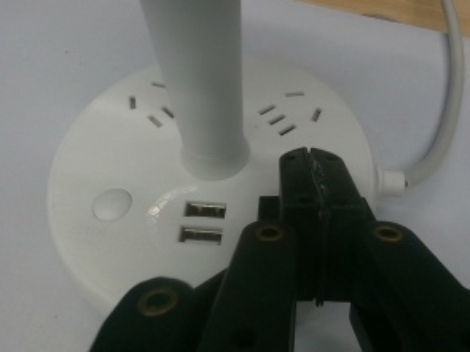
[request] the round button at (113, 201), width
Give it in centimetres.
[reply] about 1.2 cm
